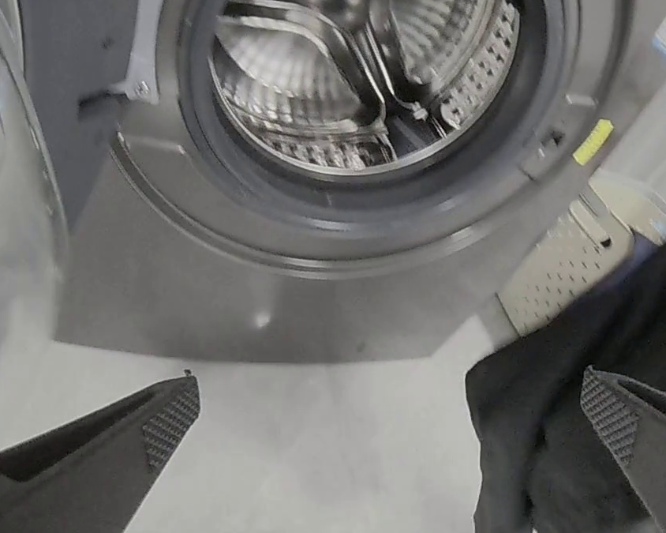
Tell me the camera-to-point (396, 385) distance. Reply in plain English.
Estimated at 69.1 centimeters.
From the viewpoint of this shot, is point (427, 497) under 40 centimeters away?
No.
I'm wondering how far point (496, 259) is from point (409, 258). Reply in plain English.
Roughly 12.9 centimeters.
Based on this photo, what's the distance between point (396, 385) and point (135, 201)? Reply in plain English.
51.1 centimeters
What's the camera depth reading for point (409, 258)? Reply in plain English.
It's about 47.2 centimeters away.
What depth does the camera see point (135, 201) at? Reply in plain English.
I'd say 34.9 centimeters.
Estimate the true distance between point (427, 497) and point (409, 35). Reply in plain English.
I get 69.6 centimeters.
